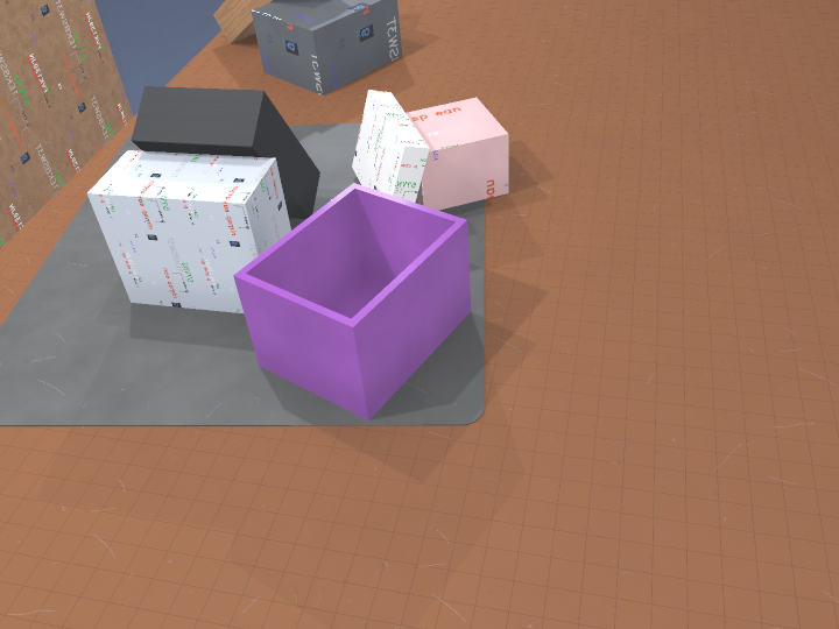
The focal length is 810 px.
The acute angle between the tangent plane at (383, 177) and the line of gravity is 19°.
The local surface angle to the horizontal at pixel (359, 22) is 90°.
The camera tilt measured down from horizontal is 41°.
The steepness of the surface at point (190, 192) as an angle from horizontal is 0°.
